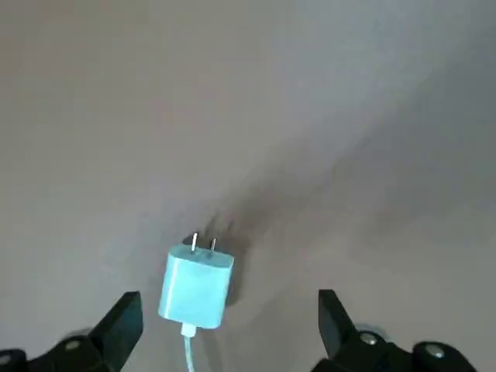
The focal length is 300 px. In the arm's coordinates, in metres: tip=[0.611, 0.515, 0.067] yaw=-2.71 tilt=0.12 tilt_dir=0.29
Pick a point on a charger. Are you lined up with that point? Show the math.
Charger: at (197, 277)
Going straight down, the gripper lands at: (246, 257)
Gap right in the picture ≈ -0.028 m
Gap up in the picture ≈ -0.005 m
Picture right, in the arm's axes = (cos(yaw), sin(yaw)) = (cos(-2.71), sin(-2.71)) = (-0.908, -0.418)
Picture up, in the arm's axes = (-sin(yaw), cos(yaw)) = (0.418, -0.908)
Move = gap right × picture right + gap up × picture up = -0.028 × (-0.908, -0.418) + (-0.005) × (0.418, -0.908) = (0.023, 0.016) m
Target = tip + move = (0.611, 0.515) + (0.023, 0.016) = (0.634, 0.531) m
Length of the move = √(0.023² + 0.016²) = 0.028 m
Lined up (within 0.02 m)? 0.028 ≥ 0.02, so no
